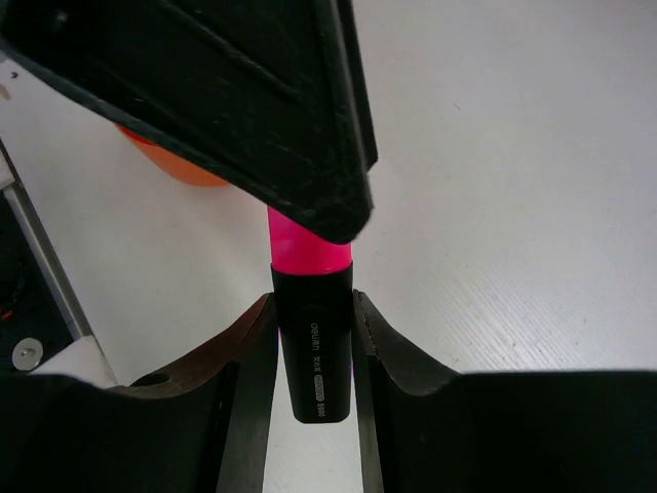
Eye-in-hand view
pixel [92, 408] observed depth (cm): 3.6
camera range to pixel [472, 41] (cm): 43.2
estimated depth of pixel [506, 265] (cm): 35.9
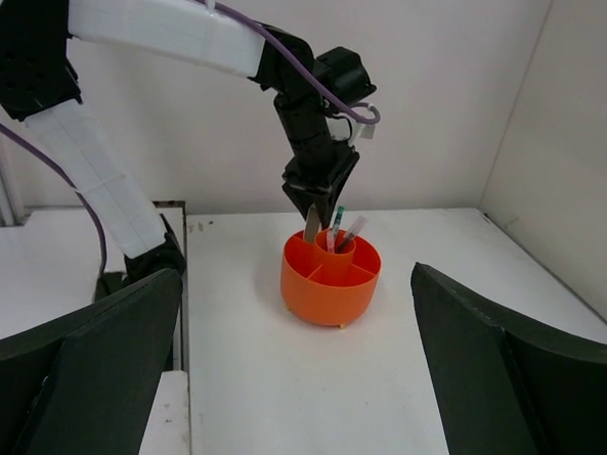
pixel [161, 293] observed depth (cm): 13.1
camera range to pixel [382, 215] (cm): 91.2
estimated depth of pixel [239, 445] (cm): 44.8
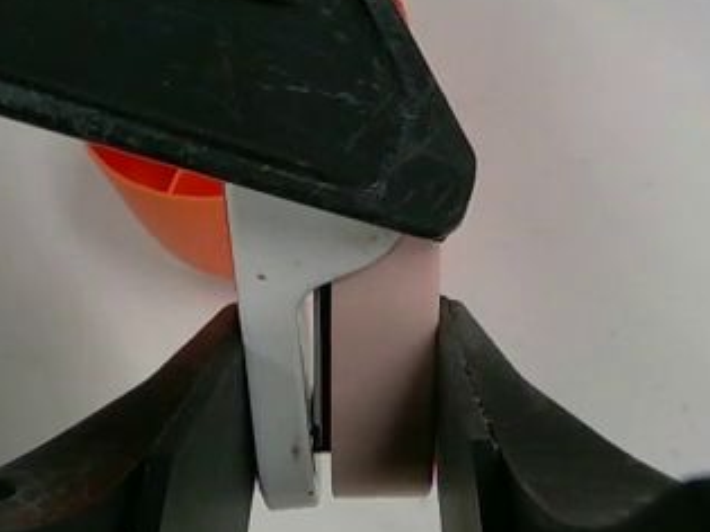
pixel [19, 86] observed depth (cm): 9.5
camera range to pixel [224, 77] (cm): 10.4
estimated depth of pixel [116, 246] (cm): 45.4
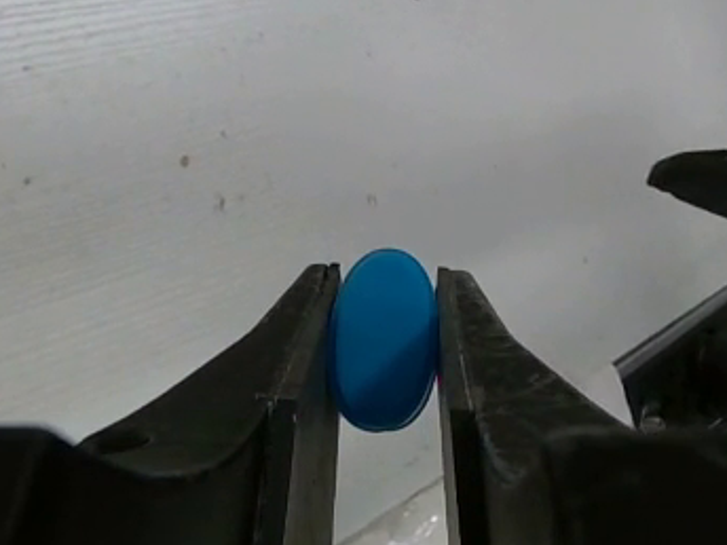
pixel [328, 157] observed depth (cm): 43.7
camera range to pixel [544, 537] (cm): 3.2
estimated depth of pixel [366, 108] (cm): 45.3
